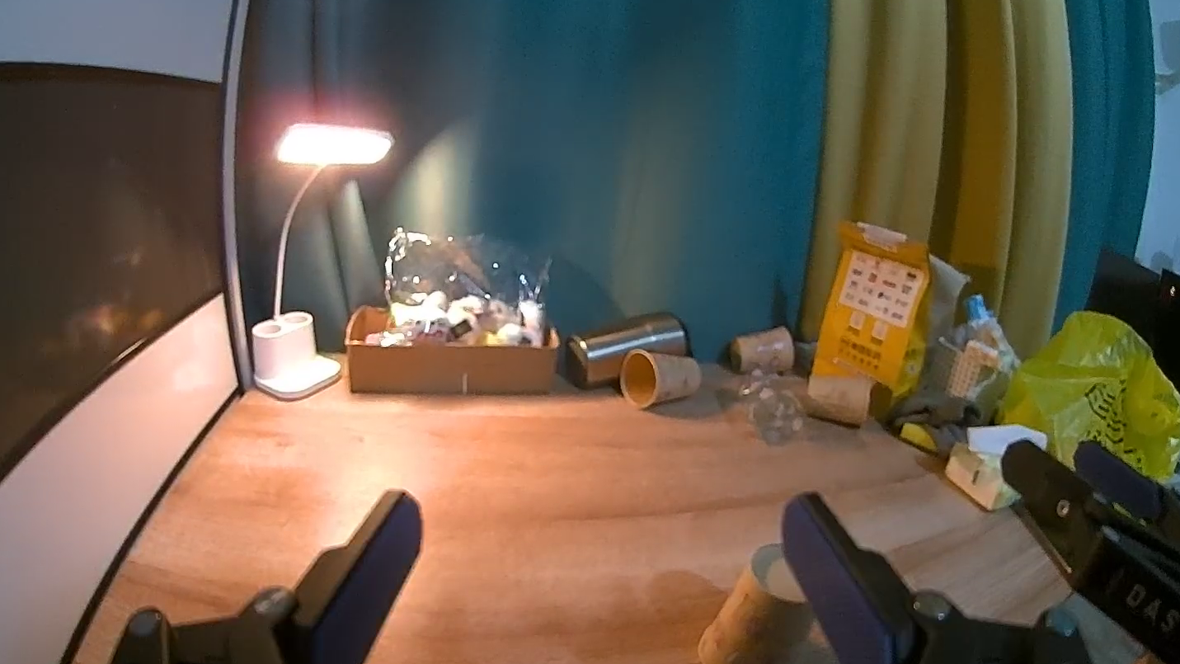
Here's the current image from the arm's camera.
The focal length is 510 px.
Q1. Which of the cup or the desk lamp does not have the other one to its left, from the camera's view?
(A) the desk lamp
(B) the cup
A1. (A) the desk lamp

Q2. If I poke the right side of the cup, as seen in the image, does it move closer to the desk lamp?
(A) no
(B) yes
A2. (B) yes

